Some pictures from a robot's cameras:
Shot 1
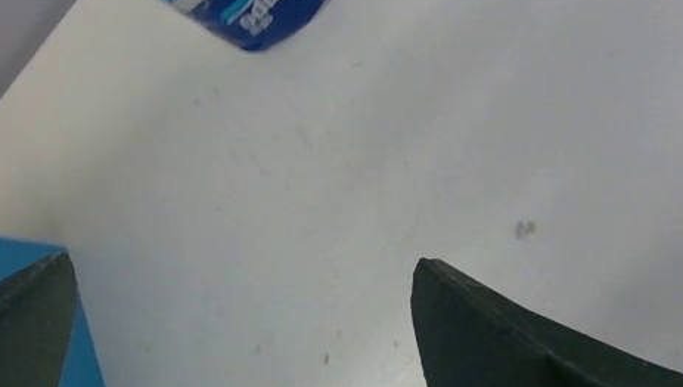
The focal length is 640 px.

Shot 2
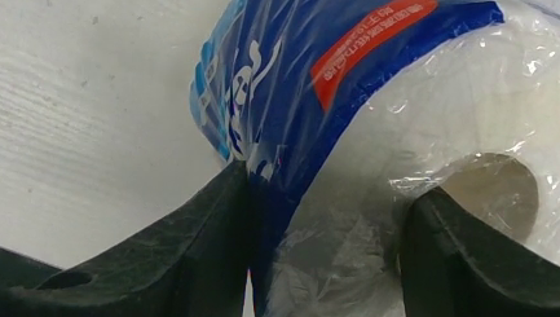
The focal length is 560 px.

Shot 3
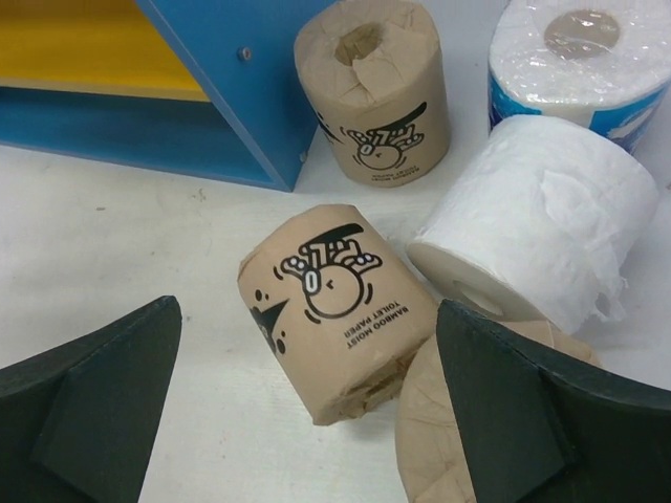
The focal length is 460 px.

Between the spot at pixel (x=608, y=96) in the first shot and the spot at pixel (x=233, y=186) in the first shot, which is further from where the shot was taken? the spot at pixel (x=233, y=186) in the first shot
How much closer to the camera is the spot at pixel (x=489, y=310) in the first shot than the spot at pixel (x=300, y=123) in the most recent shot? 0.302 metres
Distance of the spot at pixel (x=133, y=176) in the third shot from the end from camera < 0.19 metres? nope
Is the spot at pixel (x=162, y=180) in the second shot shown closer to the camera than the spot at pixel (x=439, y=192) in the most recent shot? yep
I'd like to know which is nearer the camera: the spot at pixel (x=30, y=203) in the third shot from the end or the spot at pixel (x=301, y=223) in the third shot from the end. the spot at pixel (x=301, y=223) in the third shot from the end
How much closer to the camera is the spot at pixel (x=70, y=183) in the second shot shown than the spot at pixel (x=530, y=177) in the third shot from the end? 0.088 metres
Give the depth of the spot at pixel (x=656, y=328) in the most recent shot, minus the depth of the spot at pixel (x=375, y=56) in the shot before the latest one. 0.201 metres
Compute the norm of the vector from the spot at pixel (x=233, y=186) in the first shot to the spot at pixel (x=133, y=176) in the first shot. 0.088 metres
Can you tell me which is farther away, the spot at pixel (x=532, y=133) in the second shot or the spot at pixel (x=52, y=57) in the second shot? the spot at pixel (x=52, y=57) in the second shot
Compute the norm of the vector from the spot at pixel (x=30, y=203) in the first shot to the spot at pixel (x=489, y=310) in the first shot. 0.471 metres
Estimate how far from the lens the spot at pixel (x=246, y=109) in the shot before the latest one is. 0.137 metres
